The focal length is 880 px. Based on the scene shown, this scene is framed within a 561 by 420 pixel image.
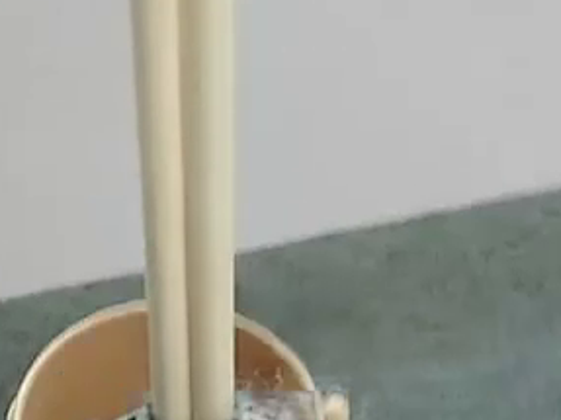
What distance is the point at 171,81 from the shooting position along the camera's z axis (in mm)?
107

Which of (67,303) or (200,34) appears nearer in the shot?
(200,34)

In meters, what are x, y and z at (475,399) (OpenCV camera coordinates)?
(0.096, 0.094, 0.436)

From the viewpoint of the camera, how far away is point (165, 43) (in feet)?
0.346

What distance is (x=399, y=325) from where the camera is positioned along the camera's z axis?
47.8 cm

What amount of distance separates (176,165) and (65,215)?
365mm

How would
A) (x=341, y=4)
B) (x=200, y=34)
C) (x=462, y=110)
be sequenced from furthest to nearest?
(x=462, y=110)
(x=341, y=4)
(x=200, y=34)

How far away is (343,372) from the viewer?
449 millimetres

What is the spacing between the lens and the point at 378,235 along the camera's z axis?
541 mm

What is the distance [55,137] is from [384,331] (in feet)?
0.651

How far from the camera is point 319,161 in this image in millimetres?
499

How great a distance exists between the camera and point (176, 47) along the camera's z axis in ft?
0.348

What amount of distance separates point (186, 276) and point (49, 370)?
0.110m

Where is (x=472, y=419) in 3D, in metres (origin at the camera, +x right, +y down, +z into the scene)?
(0.092, 0.101, 0.426)

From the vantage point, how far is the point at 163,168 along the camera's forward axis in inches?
4.36

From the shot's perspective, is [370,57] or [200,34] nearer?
[200,34]

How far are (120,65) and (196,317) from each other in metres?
0.320

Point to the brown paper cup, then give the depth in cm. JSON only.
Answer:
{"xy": [65, 397], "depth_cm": 22.2}
